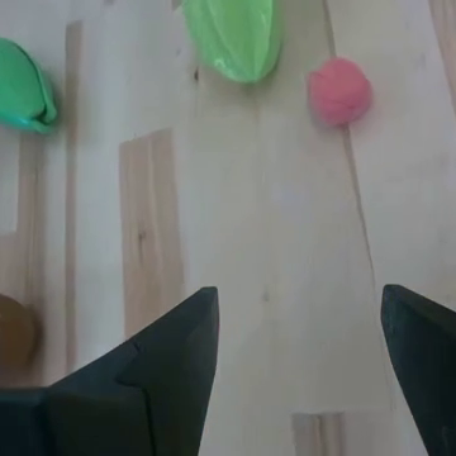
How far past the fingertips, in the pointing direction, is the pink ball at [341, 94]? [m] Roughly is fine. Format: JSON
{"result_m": 0.09}
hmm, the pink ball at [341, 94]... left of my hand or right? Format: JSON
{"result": "right"}
